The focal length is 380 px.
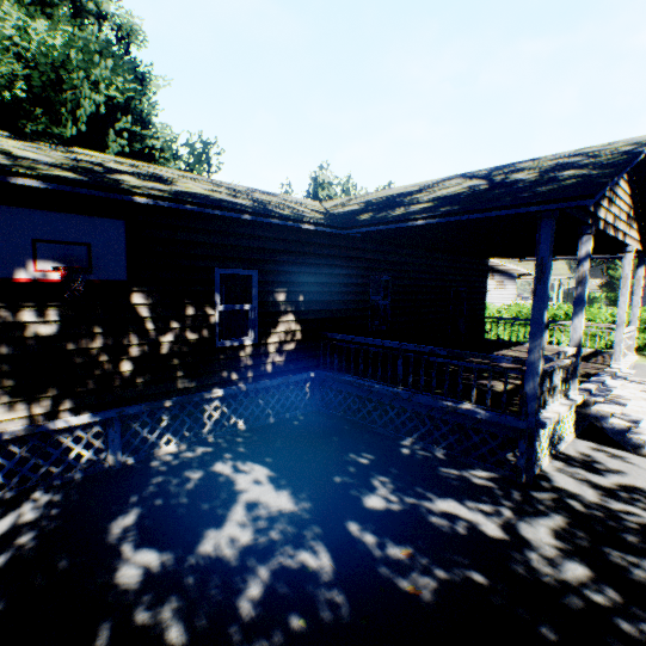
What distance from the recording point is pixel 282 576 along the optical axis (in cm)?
420

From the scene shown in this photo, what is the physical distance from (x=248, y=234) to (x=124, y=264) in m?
2.78

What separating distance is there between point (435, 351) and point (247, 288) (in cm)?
641

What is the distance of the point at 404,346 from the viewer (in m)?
8.06

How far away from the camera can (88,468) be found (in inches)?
245

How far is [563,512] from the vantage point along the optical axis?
575 centimetres

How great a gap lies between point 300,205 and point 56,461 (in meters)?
8.66

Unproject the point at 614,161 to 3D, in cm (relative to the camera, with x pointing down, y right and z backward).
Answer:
(-281, 506, -706)

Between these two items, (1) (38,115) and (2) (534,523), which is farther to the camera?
(1) (38,115)

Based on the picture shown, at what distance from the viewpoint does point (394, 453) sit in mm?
7559

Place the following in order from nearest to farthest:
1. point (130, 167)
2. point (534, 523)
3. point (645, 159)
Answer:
point (534, 523) < point (130, 167) < point (645, 159)

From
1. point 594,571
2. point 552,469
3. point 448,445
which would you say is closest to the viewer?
point 594,571

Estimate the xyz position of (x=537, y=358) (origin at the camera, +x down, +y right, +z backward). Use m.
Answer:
(0.57, 3.40, -6.29)

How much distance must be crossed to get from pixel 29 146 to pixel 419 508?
32.1ft

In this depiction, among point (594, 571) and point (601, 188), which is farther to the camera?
point (601, 188)

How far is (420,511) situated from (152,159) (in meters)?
30.9

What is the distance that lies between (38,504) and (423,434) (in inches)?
283

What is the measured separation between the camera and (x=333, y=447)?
7722 millimetres

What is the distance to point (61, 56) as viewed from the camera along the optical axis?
1991 cm

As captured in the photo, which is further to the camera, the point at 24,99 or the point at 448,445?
the point at 24,99

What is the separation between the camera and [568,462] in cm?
746

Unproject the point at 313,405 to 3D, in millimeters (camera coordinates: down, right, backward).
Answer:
(2164, -278, -9991)

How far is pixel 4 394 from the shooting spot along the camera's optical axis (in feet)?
17.2
